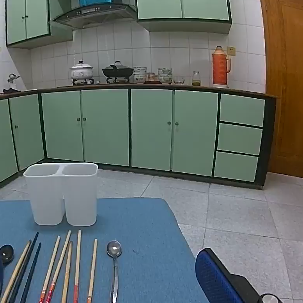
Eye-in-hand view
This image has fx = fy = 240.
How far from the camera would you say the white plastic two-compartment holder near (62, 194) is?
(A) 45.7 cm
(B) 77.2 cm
A
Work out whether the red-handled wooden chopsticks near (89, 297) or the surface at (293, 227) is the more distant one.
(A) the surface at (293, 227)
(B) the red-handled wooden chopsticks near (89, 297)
A
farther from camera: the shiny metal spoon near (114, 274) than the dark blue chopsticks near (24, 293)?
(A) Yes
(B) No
A
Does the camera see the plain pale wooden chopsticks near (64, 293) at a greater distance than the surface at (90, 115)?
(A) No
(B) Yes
A
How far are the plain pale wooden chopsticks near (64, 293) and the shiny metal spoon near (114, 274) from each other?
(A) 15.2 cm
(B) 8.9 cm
B
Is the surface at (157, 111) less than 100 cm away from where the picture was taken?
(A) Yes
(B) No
B
